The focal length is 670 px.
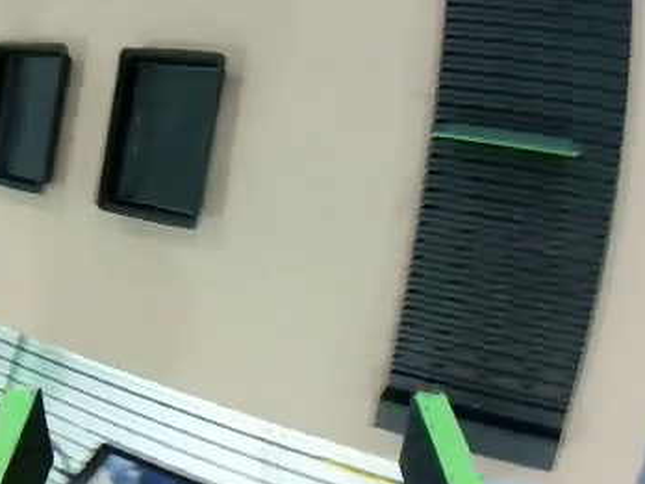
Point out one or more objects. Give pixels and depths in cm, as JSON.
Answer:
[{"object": "BCB", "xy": [506, 143], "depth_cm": 57.3}, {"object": "trays", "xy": [25, 112], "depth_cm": 79.9}]

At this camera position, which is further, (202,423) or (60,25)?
(202,423)

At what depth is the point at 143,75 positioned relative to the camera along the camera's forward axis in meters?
0.731

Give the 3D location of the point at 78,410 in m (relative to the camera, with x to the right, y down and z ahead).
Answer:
(-0.374, 0.267, 0.963)

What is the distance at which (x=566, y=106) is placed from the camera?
0.564 meters

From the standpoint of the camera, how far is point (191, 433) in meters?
0.891

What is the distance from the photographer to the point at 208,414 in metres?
0.879

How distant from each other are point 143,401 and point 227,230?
0.357 meters

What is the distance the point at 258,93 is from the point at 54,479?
2.399ft

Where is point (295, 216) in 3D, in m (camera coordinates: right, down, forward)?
(-0.027, -0.026, 0.679)

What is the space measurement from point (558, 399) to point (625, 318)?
0.316 ft

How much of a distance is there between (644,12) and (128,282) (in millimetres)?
628

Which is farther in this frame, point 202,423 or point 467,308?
point 202,423

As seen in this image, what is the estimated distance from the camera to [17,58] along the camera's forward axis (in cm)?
80.0

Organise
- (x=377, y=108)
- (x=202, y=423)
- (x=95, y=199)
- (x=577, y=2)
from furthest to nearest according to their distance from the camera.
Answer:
(x=202, y=423) → (x=95, y=199) → (x=377, y=108) → (x=577, y=2)

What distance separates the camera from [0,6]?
0.811 metres

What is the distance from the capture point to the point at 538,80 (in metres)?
0.571

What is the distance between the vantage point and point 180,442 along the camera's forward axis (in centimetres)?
89.9
